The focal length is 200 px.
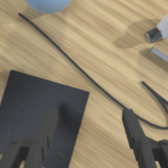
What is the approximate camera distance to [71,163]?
22.3cm

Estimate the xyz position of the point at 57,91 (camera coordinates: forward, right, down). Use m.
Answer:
(0.216, -0.029, 0.009)

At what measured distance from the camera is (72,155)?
0.223 m

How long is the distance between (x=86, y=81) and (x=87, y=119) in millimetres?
43

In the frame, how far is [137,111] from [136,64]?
0.052 meters

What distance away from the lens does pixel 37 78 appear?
218 mm

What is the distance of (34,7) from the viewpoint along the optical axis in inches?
7.71

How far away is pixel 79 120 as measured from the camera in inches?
8.43

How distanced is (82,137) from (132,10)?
0.154 meters

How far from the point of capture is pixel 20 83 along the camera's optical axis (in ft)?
0.720

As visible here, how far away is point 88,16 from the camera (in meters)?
0.224

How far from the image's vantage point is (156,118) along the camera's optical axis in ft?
0.711

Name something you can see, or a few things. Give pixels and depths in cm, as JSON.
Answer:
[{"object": "tile", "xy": [30, 112], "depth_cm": 21.8}, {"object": "bulb", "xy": [167, 28], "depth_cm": 19.5}]

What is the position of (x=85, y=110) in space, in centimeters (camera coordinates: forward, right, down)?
(22.2, 0.2, 3.0)
